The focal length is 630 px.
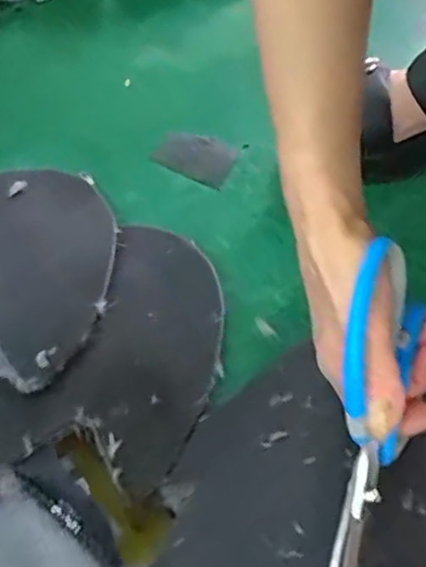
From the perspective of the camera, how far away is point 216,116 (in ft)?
1.892

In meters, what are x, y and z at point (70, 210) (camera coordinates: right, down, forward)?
(-0.118, -0.060, 0.518)

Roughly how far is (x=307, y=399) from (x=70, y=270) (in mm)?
203

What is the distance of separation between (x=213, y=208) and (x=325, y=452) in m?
0.241

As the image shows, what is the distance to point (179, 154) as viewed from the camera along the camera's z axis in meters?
0.558

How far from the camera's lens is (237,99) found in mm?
582

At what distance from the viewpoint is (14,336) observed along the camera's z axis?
433mm

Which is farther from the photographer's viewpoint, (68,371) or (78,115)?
(78,115)

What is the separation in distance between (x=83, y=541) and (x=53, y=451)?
0.186 feet

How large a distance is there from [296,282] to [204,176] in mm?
130

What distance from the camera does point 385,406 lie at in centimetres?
28.2

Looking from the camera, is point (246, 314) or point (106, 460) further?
point (246, 314)

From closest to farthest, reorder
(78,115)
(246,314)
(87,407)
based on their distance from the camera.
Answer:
(87,407)
(246,314)
(78,115)

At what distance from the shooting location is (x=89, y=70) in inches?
24.09

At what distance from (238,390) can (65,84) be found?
1.152 ft

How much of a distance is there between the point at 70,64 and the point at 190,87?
12.8cm

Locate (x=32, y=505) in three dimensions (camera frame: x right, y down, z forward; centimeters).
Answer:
(-10.1, 12.3, 37.5)

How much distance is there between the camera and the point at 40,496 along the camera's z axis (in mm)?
376

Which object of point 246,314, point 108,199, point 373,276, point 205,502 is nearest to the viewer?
point 373,276

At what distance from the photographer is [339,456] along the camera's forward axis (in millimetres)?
345

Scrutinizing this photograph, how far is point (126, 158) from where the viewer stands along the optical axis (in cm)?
55.8

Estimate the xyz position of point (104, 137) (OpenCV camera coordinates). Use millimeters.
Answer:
(-99, -133, 567)

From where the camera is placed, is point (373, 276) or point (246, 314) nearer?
point (373, 276)
